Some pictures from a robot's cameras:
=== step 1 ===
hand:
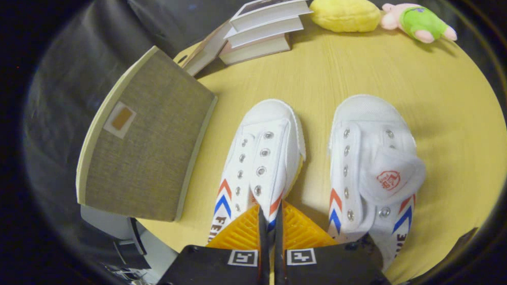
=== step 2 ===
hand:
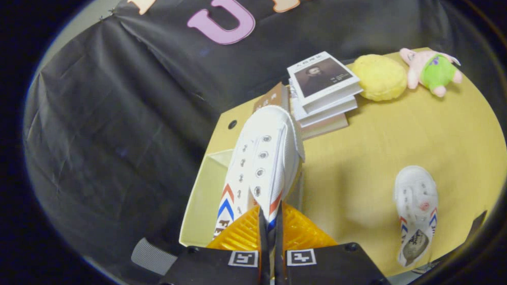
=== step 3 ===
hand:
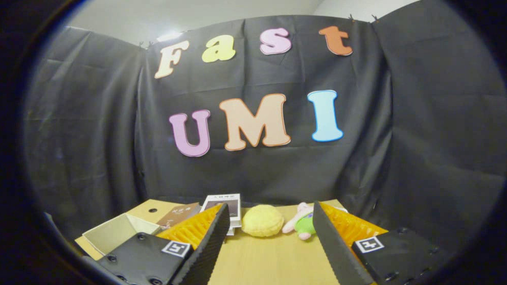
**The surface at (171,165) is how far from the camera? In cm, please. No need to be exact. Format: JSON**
{"answer_cm": 106}

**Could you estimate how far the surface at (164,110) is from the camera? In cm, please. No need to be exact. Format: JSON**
{"answer_cm": 106}

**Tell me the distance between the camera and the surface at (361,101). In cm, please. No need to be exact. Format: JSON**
{"answer_cm": 82}

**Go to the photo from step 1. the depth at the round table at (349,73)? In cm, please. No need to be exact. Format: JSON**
{"answer_cm": 21}

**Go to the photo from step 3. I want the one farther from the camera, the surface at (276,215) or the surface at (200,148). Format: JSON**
{"answer": "surface at (200,148)"}

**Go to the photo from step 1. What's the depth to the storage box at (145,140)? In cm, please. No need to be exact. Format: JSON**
{"answer_cm": 20}

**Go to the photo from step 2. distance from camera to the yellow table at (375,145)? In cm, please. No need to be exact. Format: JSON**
{"answer_cm": 32}

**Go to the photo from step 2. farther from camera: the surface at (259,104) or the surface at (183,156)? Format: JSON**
{"answer": "surface at (183,156)"}

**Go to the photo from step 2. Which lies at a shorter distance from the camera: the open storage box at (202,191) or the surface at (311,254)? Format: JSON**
{"answer": "surface at (311,254)"}

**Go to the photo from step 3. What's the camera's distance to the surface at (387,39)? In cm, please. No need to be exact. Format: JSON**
{"answer_cm": 66}

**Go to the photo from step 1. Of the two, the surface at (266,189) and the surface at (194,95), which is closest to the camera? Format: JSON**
{"answer": "surface at (266,189)"}

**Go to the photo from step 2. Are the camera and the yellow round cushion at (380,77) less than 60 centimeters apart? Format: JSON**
{"answer": true}

